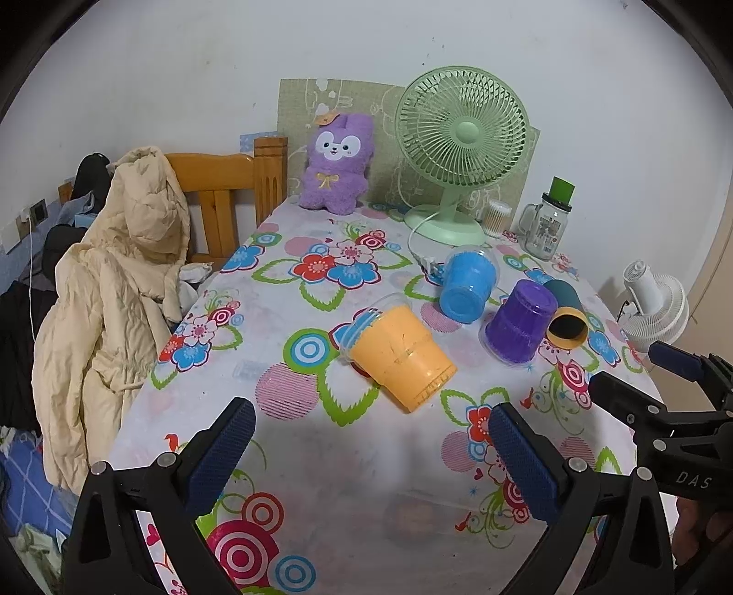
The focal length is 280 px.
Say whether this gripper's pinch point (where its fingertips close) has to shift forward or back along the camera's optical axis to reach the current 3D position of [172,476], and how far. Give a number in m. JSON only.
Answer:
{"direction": "back", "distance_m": 0.074}

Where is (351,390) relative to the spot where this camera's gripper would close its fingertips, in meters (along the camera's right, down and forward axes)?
(-0.015, 0.028, 0.113)

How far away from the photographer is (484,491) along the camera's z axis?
0.592ft

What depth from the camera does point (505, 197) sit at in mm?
585

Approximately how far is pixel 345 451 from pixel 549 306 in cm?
23.8

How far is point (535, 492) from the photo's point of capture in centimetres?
6.4

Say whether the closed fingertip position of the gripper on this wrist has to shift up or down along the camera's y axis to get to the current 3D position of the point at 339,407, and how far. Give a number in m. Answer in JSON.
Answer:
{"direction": "down", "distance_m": 0.039}

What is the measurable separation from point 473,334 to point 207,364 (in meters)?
0.292

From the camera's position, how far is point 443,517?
16.4 centimetres

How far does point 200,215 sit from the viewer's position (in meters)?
0.621

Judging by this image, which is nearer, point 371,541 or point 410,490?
point 371,541

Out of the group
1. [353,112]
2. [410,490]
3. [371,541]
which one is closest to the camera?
[371,541]

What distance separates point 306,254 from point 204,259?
1.529ft

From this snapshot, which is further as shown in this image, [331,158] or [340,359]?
[331,158]

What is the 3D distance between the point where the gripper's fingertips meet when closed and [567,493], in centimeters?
9.7

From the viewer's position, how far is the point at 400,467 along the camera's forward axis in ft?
0.637

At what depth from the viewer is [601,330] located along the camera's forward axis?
372 millimetres

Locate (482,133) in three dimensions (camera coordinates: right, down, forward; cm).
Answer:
(16.6, -27.3, 32.4)

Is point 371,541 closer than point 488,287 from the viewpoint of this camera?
Yes

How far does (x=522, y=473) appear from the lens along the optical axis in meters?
0.075

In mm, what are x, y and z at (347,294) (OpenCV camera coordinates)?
(-27, -31, 344)

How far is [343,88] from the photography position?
447 mm

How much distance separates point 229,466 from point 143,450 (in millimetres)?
167

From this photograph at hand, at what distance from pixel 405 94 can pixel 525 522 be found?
53.6 cm

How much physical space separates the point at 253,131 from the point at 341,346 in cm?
56.8

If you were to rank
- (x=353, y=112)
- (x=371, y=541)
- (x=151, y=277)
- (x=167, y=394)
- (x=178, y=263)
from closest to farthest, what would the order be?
(x=371, y=541)
(x=167, y=394)
(x=151, y=277)
(x=353, y=112)
(x=178, y=263)

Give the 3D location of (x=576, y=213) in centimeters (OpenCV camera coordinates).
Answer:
(57.0, -29.2, 58.3)
